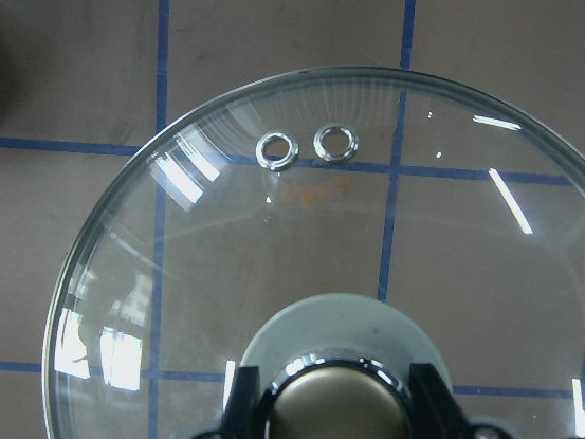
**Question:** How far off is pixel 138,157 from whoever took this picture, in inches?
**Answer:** about 8.0 inches

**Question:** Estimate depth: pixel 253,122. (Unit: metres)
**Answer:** about 0.211 metres

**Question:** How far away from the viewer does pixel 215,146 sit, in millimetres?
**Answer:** about 213 millimetres

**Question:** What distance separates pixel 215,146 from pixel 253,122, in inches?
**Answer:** about 0.8 inches

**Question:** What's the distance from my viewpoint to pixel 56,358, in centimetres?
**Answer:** about 19.8 centimetres

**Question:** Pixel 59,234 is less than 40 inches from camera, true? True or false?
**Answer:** true

